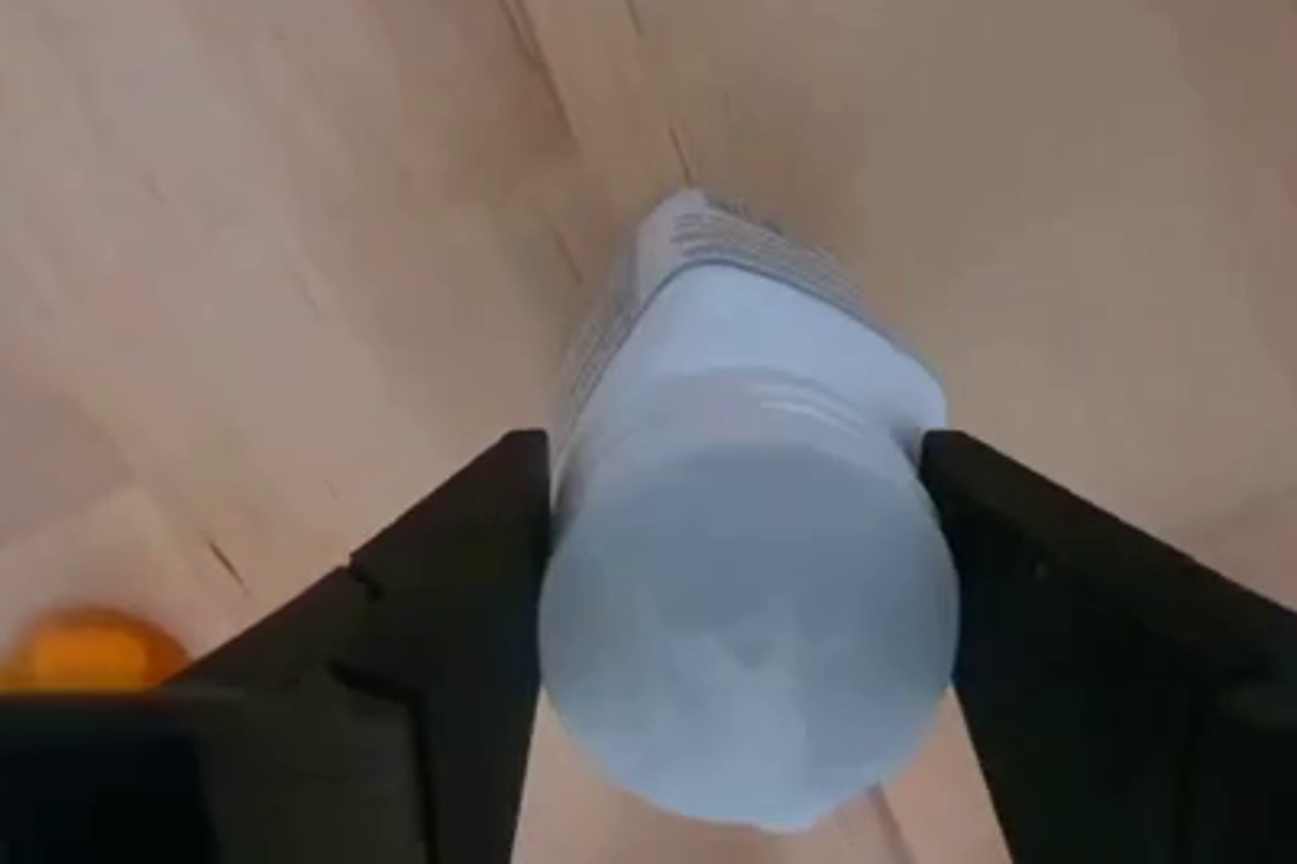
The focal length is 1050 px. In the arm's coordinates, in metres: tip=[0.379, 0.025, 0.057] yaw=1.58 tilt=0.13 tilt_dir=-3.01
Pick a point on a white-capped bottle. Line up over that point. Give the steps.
White-capped bottle: pixel (748, 561)
Where the gripper would land: (748, 468)
Gap right in the image: about -0.001 m
Gap up in the image: about -0.001 m
Image right, in the arm's axes = (cos(yaw), sin(yaw)) = (cos(1.58), sin(1.58)) = (-0.009, 1.000)
Image up, in the arm's axes = (-sin(yaw), cos(yaw)) = (-1.000, -0.009)
Move = gap right * image right + gap up * image up = -0.001 * (-0.009, 1.000) + (-0.001) * (-1.000, -0.009) = (0.001, -0.001) m
New position = tip + move = (0.379, 0.025) + (0.001, -0.001) = (0.380, 0.024) m
Length of the move = sqrt(0.001^2 + (-0.001)^2) = 0.001 m
Lined up to begin with (within 0.02 m)? 0.001 < 0.02, so yes
